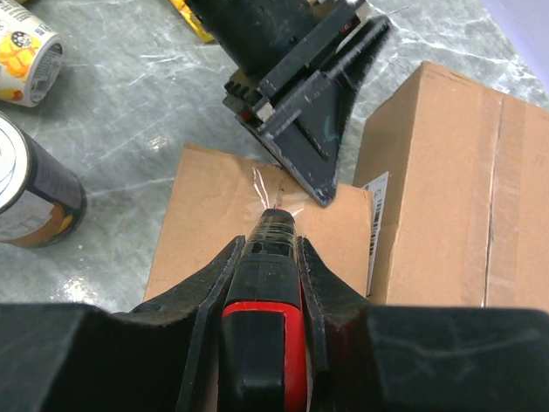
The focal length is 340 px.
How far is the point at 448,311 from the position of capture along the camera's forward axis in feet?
0.110

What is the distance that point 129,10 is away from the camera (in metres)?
0.352

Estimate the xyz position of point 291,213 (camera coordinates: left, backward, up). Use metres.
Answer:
(-0.012, -0.241, -0.005)

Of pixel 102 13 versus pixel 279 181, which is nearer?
pixel 279 181

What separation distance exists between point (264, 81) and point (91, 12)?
26.9 centimetres

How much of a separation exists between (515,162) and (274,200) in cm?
21.0

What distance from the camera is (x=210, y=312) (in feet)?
0.254

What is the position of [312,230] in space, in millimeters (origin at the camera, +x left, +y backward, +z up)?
(-26, -241, -17)

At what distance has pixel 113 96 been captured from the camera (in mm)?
329

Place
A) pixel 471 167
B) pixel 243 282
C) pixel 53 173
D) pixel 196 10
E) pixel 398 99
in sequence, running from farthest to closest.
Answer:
pixel 398 99
pixel 471 167
pixel 53 173
pixel 196 10
pixel 243 282

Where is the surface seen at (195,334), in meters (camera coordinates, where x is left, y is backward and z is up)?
(0.015, -0.066, -0.025)

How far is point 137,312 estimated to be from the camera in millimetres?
74

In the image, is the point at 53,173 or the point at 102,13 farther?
the point at 102,13

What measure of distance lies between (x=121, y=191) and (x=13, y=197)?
0.378 feet

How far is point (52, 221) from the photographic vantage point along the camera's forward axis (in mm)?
251

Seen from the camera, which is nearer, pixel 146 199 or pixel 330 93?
pixel 330 93

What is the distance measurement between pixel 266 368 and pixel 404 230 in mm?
202

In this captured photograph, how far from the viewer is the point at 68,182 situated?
0.265 metres

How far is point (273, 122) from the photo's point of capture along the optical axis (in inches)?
7.59

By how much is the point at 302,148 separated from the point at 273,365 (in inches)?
6.46

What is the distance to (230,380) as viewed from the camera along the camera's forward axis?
0.070 metres

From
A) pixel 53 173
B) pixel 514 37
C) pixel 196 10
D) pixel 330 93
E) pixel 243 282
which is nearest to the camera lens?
pixel 243 282

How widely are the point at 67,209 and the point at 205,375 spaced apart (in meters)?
0.239
